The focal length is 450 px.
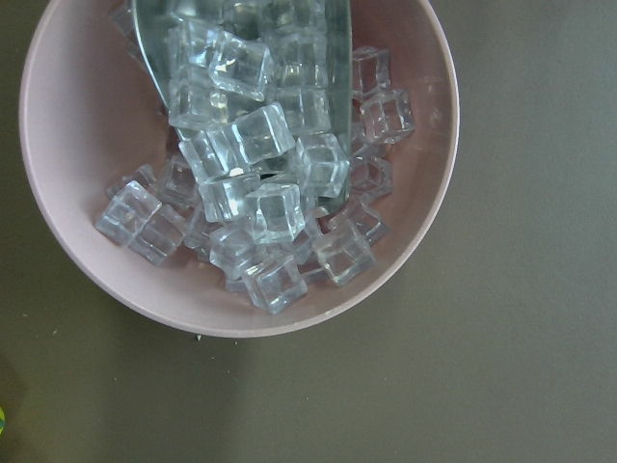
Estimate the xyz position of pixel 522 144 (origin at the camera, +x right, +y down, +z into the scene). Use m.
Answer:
(0.140, -0.057, 0.294)

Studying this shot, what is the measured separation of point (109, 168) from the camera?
0.832 feet

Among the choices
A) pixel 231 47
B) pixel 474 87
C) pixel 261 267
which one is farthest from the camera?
pixel 474 87

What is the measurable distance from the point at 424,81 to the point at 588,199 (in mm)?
156

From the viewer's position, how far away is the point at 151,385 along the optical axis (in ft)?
1.001

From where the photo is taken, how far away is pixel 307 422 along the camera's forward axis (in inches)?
11.97

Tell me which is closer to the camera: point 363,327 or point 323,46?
point 323,46

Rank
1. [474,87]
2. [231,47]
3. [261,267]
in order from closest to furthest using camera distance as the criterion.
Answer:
[231,47]
[261,267]
[474,87]

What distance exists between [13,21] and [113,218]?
7.15 inches

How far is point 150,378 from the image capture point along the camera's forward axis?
0.305m

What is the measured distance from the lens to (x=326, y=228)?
0.238 m

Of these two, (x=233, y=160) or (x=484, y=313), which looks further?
(x=484, y=313)

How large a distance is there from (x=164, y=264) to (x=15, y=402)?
16.9cm

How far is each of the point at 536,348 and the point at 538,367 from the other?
0.013 meters

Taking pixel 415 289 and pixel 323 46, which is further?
pixel 415 289

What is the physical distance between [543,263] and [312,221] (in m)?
0.169

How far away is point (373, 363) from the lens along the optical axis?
0.991ft

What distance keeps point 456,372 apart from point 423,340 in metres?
0.031

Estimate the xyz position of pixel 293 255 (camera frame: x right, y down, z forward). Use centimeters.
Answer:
(-0.8, 1.3, 22.6)

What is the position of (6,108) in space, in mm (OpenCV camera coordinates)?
(-206, -82, 301)

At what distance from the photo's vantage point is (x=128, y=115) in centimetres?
26.4

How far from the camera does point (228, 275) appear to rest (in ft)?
0.751

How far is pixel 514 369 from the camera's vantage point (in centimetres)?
30.0
